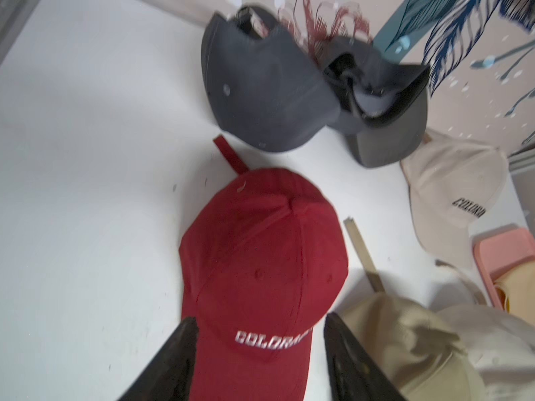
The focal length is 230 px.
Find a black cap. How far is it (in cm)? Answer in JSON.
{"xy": [272, 98], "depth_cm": 22.2}
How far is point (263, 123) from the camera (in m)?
0.238
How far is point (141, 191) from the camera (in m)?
0.267
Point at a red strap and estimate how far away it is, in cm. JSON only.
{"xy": [238, 166], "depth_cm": 32.4}
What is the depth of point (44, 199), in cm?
23.0
